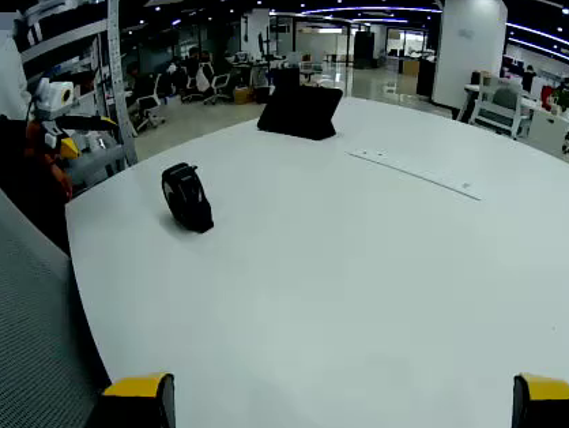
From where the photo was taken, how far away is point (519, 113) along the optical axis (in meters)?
1.982

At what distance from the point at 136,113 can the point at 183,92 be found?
135.7 cm

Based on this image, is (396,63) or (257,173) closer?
(257,173)

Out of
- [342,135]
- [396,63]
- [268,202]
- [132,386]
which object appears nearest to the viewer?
[132,386]

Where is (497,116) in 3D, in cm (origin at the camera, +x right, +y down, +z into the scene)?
(203.7, -104.6, 218.3)

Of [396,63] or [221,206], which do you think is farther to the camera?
[396,63]

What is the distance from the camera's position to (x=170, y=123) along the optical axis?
4258mm

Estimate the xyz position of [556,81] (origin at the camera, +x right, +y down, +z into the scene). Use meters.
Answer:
(5.270, -3.012, 3.450)

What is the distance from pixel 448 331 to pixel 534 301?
0.138 meters

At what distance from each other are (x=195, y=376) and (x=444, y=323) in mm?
248

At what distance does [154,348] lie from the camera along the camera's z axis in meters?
0.251

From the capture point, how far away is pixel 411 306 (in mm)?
269

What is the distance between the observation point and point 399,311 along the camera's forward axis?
0.873 ft

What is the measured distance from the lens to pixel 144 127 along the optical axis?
4.249m

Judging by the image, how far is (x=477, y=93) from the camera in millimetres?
2759

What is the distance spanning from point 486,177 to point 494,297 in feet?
1.217

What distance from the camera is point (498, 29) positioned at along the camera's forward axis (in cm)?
334.3

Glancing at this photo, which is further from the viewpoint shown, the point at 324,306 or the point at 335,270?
the point at 335,270

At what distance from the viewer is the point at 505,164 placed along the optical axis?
0.590m

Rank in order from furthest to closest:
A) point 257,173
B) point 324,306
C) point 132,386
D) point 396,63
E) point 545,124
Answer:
point 396,63 > point 545,124 > point 257,173 > point 324,306 > point 132,386

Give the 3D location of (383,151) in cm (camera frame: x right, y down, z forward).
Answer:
(22.2, -14.6, 62.8)

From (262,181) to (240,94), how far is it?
4.664 m

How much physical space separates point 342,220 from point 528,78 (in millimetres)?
6342
